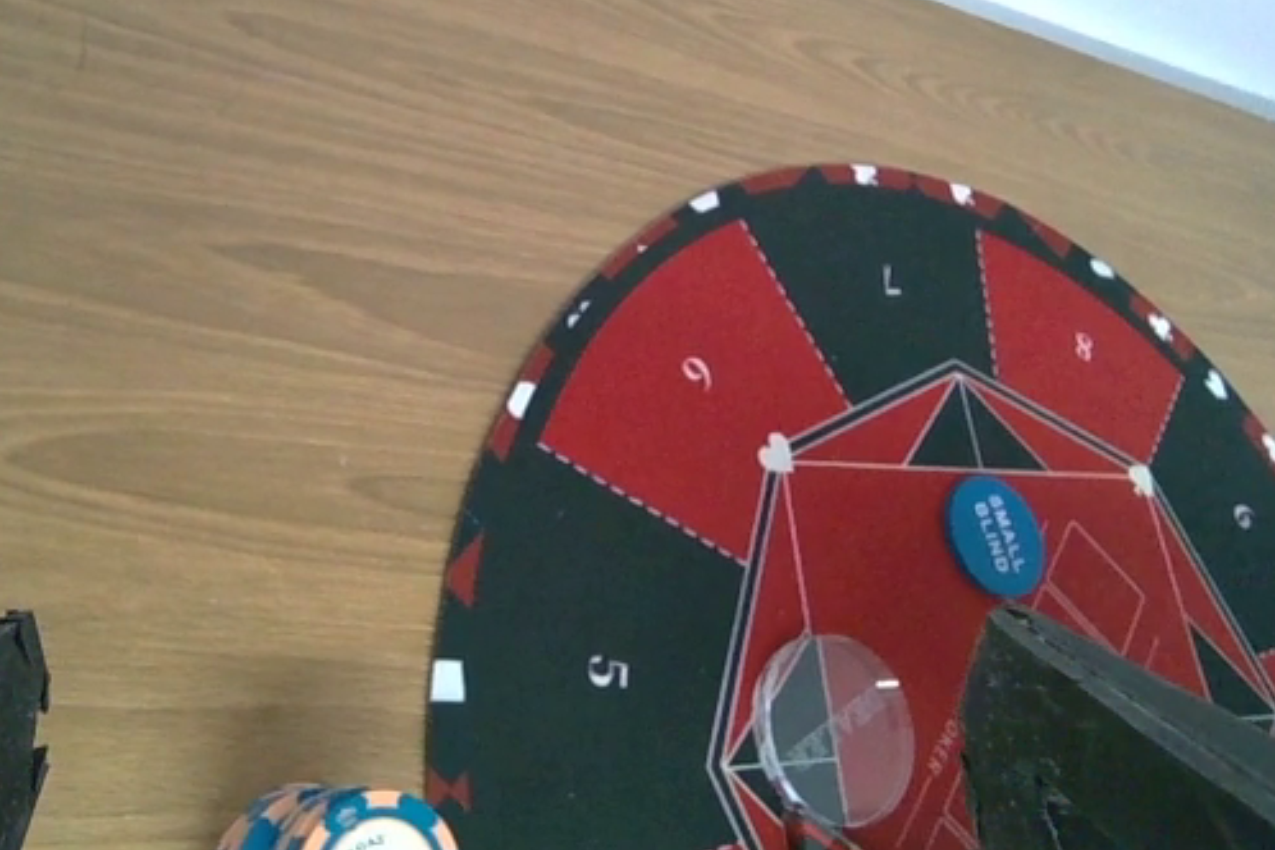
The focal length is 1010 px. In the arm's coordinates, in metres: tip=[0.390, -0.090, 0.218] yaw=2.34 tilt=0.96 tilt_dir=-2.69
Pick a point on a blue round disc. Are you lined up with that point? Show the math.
Blue round disc: pixel (997, 544)
Going straight down, the gripper lands at: (189, 753)
Gap right in the image ≈ 0.304 m
Gap up in the image ≈ 0.077 m
Image right, in the arm's axes = (cos(yaw), sin(yaw)) = (cos(2.34), sin(2.34)) = (-0.696, 0.718)
Image up, in the arm's axes = (-sin(yaw), cos(yaw)) = (-0.718, -0.696)
Move = gap right × image right + gap up × image up = 0.304 × (-0.696, 0.718) + 0.077 × (-0.718, -0.696) = (-0.267, 0.165) m
Target = tip + move = (0.390, -0.090) + (-0.267, 0.165) = (0.123, 0.075) m
Distance to move = √((-0.267)² + 0.165²) = 0.314 m
Lined up (within 0.02 m)? 0.314 ≥ 0.02, so no
